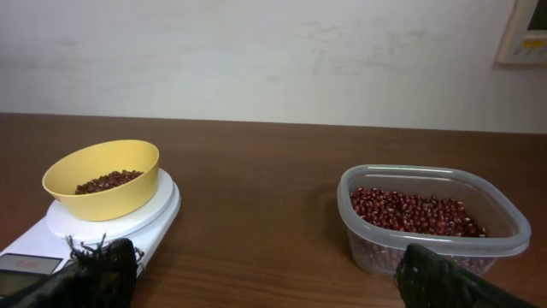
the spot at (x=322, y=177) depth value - 44.0 centimetres
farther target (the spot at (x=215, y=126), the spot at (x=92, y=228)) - The spot at (x=215, y=126)
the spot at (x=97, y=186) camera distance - 34.1 centimetres
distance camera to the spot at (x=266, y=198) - 39.8 centimetres
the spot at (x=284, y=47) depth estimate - 55.6 centimetres
